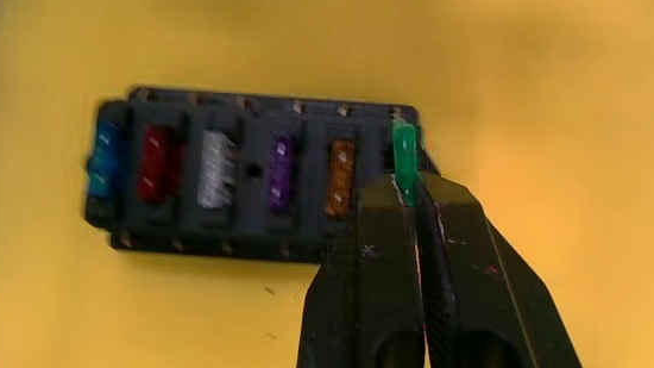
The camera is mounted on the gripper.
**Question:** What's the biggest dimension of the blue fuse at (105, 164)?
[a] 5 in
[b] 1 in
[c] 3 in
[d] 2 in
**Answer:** b

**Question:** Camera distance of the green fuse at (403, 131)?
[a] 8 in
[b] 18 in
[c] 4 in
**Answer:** c

